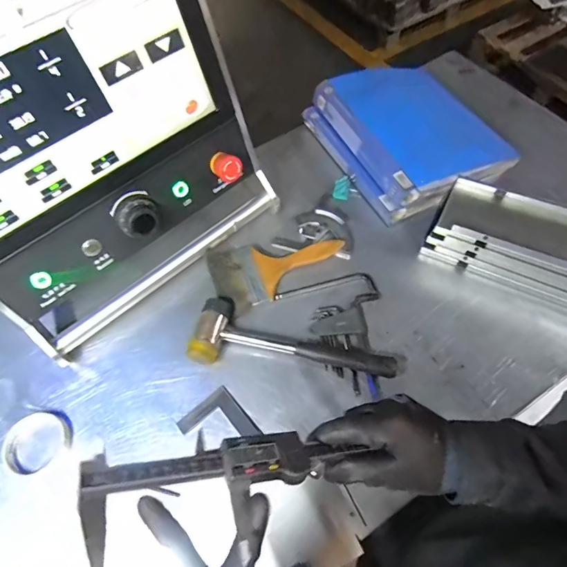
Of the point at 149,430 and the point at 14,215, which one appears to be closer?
the point at 14,215

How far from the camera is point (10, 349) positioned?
0.639 metres

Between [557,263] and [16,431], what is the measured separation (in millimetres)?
800

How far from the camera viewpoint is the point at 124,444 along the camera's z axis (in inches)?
21.34

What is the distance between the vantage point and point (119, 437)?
0.549 meters

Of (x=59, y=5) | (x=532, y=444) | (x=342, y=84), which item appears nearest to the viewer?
(x=532, y=444)

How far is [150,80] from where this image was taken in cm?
48.9

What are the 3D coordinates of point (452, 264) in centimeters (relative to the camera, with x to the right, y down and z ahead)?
(27.9, -3.1, 65.0)

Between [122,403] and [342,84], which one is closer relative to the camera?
[122,403]

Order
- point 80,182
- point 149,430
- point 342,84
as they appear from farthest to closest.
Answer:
point 342,84 > point 149,430 > point 80,182

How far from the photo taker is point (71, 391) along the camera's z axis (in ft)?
1.956

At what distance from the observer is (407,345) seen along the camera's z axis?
0.592 m

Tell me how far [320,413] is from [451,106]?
65.4cm

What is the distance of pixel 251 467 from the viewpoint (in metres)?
0.313

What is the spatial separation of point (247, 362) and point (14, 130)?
412 mm

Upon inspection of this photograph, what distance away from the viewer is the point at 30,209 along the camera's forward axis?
1.558 ft

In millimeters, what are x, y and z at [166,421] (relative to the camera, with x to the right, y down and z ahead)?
(-166, 197, 562)

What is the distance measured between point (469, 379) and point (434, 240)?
0.715 feet

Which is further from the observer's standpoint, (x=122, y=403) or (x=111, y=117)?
(x=122, y=403)

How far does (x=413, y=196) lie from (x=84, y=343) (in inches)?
23.37

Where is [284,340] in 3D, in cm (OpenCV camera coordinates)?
(0.2, 8.6, 59.7)

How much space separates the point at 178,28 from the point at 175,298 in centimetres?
38.6

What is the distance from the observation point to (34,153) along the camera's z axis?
44.9cm
